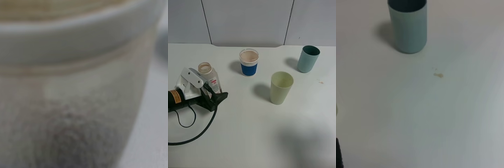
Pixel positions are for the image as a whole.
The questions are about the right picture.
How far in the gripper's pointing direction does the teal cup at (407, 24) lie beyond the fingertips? 34.7 centimetres
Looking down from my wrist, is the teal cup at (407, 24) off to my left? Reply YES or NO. YES
